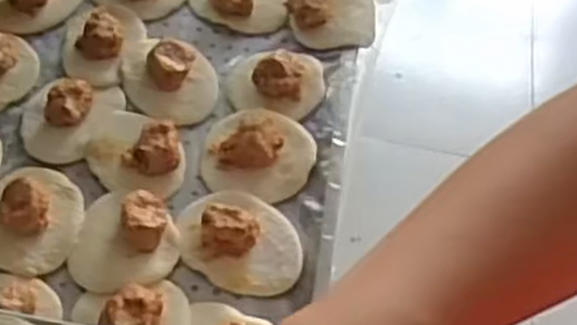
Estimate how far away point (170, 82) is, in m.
0.78
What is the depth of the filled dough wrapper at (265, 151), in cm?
74.8
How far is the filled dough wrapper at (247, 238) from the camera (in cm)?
69.5
